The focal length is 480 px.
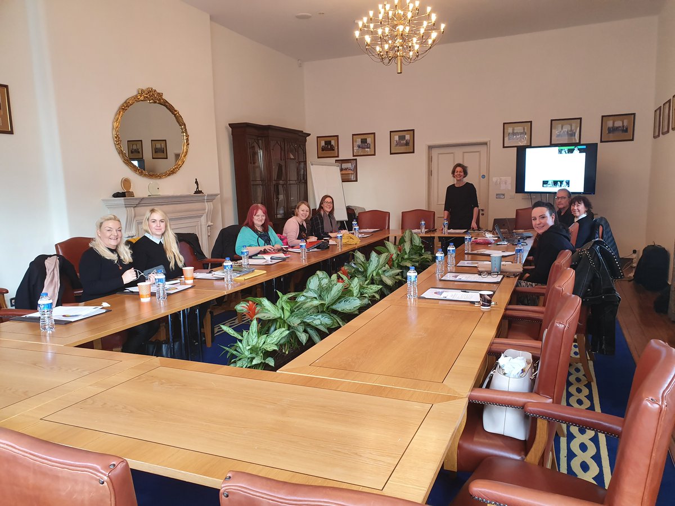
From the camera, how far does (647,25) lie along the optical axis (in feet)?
23.7

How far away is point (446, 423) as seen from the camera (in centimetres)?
127

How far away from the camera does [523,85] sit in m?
8.03

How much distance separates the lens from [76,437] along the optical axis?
1233 mm

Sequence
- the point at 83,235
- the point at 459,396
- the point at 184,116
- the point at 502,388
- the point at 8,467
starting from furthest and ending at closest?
the point at 184,116, the point at 83,235, the point at 502,388, the point at 459,396, the point at 8,467

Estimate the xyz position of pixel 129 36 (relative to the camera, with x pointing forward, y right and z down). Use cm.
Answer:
(554, -238, -248)

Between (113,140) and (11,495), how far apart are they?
5191mm

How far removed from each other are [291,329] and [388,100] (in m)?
7.30

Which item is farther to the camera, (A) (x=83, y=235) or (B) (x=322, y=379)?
(A) (x=83, y=235)

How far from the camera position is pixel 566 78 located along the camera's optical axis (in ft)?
25.5

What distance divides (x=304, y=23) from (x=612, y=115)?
4.97 meters

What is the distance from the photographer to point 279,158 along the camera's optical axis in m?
8.00

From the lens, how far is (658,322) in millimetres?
4574

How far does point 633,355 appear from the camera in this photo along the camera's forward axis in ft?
12.1

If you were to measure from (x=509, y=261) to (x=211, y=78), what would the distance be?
493cm

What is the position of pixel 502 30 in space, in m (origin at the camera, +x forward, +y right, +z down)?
(7.73, 2.63, -3.55)

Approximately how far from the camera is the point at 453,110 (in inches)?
335

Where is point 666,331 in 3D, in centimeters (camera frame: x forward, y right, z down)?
(428, 290, 69)

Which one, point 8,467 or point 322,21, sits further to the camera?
point 322,21

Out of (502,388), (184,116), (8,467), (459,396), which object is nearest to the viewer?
(8,467)

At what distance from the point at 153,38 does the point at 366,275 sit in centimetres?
434

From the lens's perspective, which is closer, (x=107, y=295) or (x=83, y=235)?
(x=107, y=295)

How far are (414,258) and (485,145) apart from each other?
187 inches
